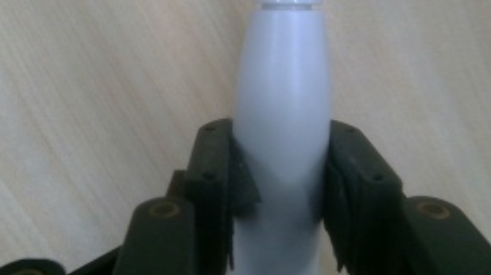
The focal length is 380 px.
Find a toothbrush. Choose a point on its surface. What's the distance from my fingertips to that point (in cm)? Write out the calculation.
Where the fingertips would meet: at (270, 145), depth ≈ 11.2 cm
Toothbrush: at (283, 90), depth ≈ 8.1 cm
Forward = object depth − fingertip depth = 8.1 − 11.2 = -3.1 cm
Right of the fingertips ≈ 0.0 cm
Down from the fingertips ≈ -1.4 cm
Straight-line distance = √(forward² + right² + down²) = √((-3.1)² + 0.0² + (-1.4)²) = 3.4 cm
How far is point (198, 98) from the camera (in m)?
0.133
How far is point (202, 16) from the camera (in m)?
0.129
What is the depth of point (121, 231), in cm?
14.0
